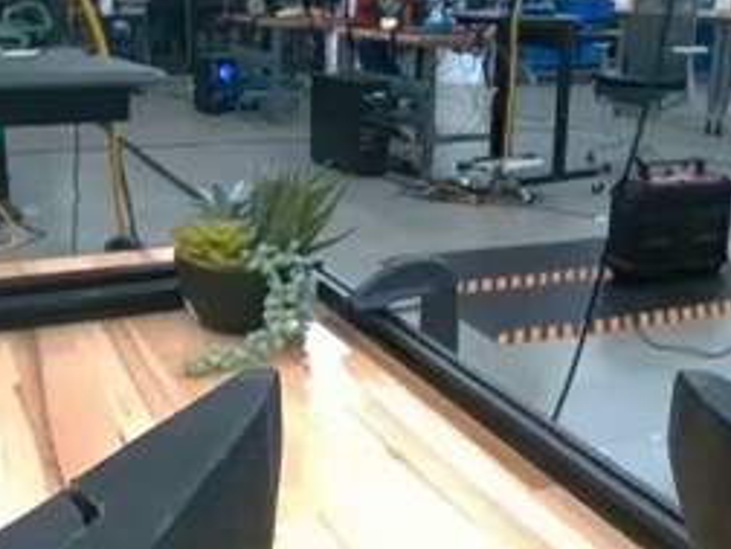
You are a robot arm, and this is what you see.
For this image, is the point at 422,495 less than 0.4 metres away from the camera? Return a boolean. false
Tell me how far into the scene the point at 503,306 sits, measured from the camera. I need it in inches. about 124.8 inches
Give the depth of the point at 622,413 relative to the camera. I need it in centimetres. about 239.9 centimetres
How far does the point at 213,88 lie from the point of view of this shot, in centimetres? about 531.1 centimetres
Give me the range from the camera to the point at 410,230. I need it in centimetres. about 402.6 centimetres
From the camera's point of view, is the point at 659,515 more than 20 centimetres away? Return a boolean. true
